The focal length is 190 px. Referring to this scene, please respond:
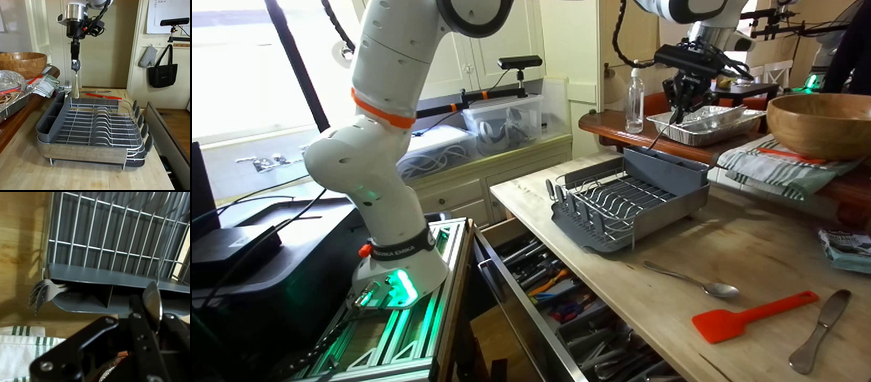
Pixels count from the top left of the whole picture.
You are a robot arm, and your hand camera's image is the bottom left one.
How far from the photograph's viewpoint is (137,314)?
0.128 metres

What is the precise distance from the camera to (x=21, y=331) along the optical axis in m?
0.346

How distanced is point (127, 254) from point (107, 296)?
0.131m

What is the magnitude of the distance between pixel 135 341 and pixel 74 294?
0.855 ft

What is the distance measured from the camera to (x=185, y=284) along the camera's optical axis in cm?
41.3

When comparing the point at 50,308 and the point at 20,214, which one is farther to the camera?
the point at 50,308

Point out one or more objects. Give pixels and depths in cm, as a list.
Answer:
- spoon bowl [153, 303]: 14.1 cm

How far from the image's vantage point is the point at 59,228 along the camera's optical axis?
14.36 inches

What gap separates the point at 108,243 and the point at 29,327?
0.729 ft

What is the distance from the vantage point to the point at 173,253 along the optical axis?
0.448m

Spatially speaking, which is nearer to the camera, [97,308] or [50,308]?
[97,308]

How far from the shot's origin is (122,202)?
369 millimetres

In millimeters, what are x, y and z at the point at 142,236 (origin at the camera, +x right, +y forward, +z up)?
(103, 414, 109)

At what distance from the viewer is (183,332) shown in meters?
0.100

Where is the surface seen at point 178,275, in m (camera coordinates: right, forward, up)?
(0.201, 0.456, 0.027)

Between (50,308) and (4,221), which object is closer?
(4,221)

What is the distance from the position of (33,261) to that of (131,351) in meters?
0.359

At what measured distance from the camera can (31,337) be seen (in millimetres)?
334
